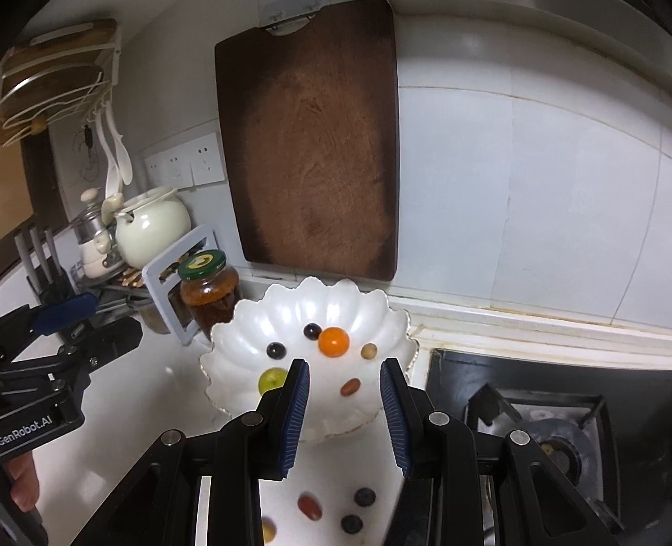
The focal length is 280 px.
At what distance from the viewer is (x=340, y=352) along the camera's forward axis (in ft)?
1.24

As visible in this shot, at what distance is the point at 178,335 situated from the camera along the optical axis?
1.352ft

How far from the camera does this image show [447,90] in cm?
25.8

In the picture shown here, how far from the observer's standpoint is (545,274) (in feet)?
1.05

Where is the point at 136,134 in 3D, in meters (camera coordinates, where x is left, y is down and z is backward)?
(0.461, -0.329, -0.459)

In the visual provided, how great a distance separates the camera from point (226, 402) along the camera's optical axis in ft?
0.93

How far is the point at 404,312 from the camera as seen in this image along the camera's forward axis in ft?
1.19

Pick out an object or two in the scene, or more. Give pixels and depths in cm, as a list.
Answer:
- green apple (270,379): 30.8 cm
- white scalloped plate (260,333): 41.8 cm
- gas stove (566,423): 19.1 cm
- red date (351,386): 32.6 cm
- tan longan (368,351): 37.3 cm

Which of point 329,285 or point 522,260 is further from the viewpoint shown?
point 329,285

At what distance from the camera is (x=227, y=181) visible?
44.3 cm

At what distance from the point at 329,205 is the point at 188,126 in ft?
1.06

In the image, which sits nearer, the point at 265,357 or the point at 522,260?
the point at 522,260

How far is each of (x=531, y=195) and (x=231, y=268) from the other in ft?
1.46

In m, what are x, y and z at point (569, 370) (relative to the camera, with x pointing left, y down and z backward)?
(-0.357, 0.141, -0.291)

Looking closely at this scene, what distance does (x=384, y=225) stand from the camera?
34.9cm

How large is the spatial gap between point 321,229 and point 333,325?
153 mm

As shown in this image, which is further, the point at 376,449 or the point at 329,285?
the point at 329,285

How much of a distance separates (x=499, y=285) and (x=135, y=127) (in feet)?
2.60
